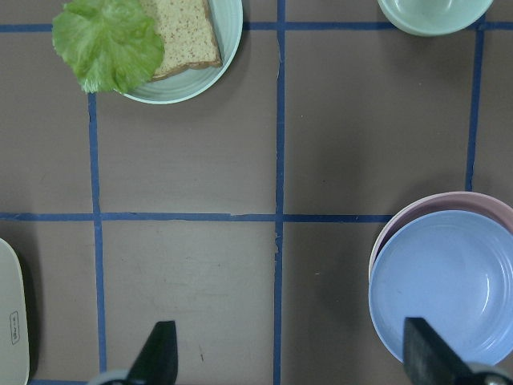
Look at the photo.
Measured left/right from the fingertips, the blue plate at (x=444, y=270) sits 22.7 cm right.
